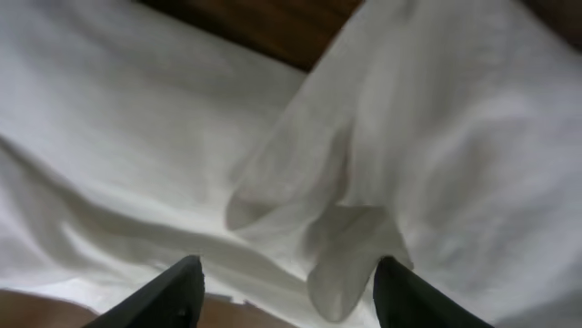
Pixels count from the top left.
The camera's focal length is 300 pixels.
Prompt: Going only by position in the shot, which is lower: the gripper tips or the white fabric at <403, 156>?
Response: the gripper tips

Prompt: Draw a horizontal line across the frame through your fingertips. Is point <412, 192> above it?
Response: yes

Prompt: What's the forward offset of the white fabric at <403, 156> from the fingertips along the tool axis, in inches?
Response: 1.2 inches

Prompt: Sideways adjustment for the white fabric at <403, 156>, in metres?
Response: right by 0.043 metres

